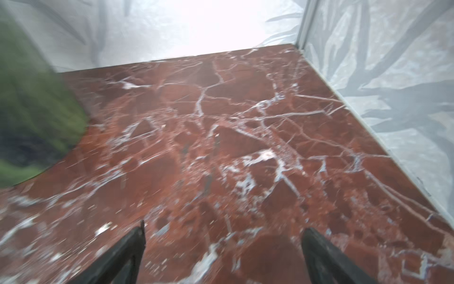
Under 20cm from my fingertips to the wavy green bin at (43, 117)? Return a boolean. False
